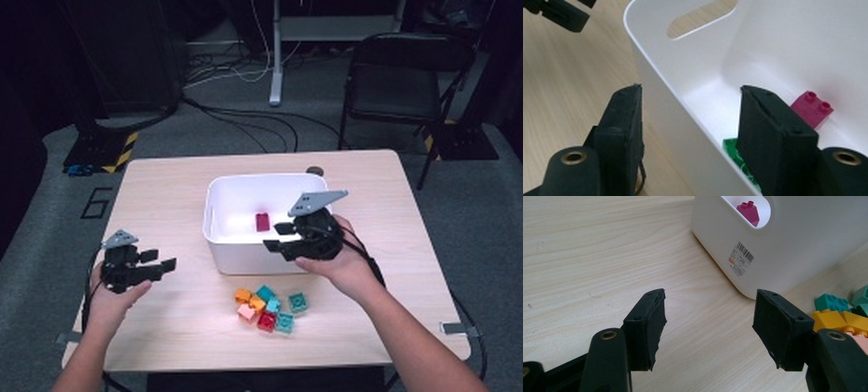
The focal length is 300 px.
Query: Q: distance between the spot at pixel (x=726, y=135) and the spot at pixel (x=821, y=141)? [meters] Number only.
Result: 0.094
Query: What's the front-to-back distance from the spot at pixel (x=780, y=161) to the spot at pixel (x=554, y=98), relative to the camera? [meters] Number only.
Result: 0.269
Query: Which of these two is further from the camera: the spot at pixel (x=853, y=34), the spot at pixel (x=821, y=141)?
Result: spot at pixel (x=821, y=141)
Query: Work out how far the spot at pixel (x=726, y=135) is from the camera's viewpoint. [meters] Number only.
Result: 0.316
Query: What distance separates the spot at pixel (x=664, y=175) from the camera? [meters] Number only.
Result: 0.292
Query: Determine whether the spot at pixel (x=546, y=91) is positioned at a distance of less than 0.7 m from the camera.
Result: Yes
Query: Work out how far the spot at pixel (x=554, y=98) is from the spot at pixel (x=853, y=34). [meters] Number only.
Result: 0.322
